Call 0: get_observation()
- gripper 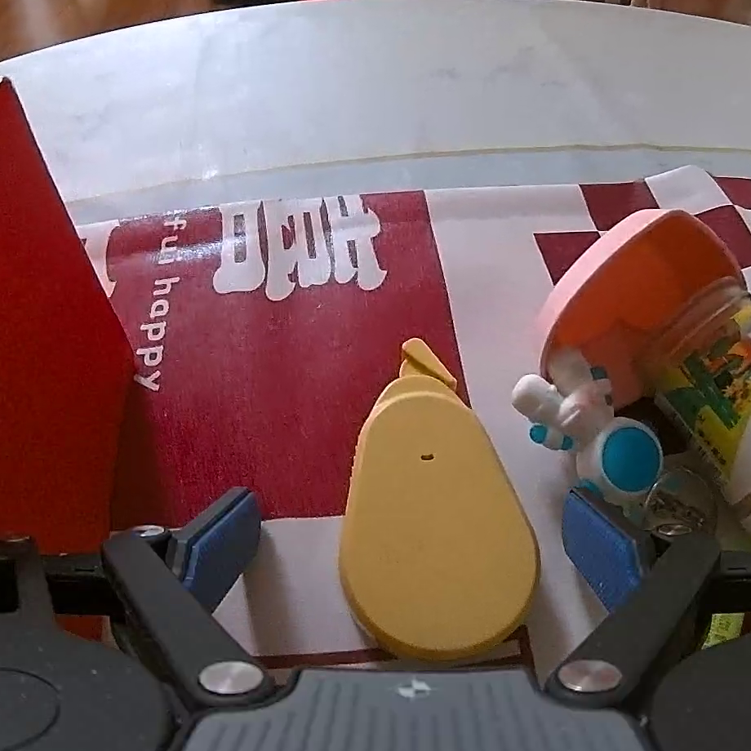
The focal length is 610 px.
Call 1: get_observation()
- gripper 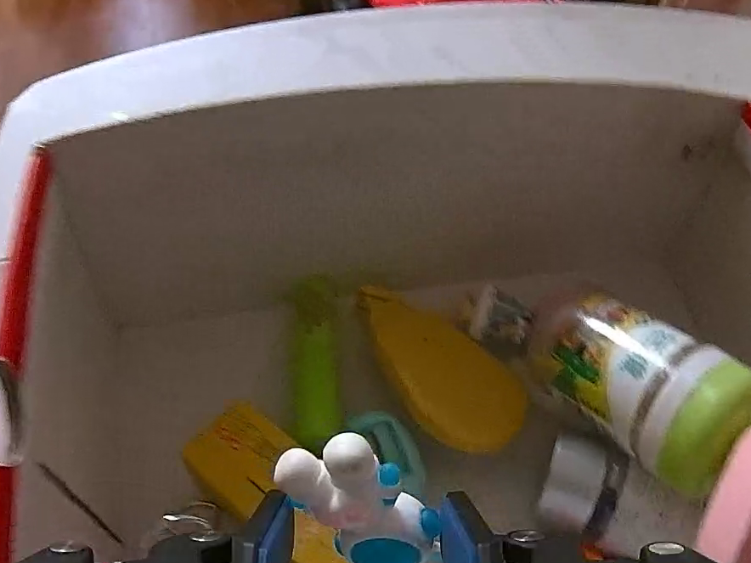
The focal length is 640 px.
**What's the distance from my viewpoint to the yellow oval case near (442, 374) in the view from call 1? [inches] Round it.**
9 inches

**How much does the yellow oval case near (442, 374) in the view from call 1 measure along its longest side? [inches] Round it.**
3 inches

